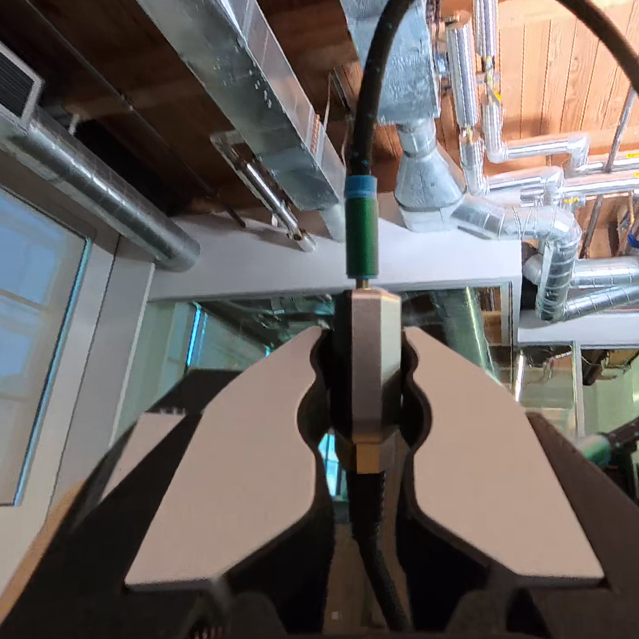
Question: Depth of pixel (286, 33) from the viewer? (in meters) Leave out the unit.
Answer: 2.505

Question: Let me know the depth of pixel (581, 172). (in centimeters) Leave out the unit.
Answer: 269.6

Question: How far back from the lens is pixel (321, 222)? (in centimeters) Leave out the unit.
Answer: 353.4

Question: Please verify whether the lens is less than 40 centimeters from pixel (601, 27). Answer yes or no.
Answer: yes

